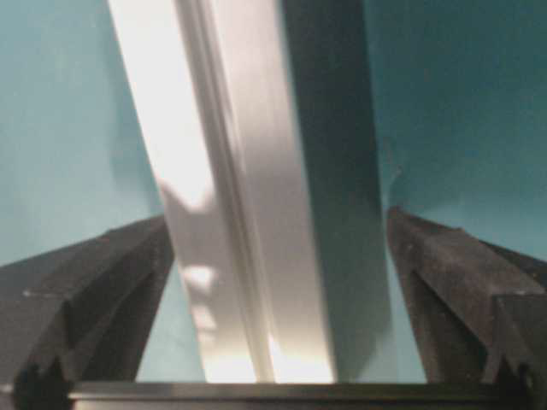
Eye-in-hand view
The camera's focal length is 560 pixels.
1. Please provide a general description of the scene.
A long, silvery object with a groove running along its length extends from the top of the view towards the bottom, against a blue-green surface. A dark band runs along its right side. Two dark gripper fingers are visible at the lower left and lower right, with a dark bar along the bottom edge.
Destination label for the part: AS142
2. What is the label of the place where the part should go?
The part should go to the place labelled AS142.
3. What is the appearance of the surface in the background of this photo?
The background is a plain blue-green surface.
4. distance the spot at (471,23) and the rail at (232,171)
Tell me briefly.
Approximately 8.1 cm.
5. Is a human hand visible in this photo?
No, a human hand is not visible in this photo.
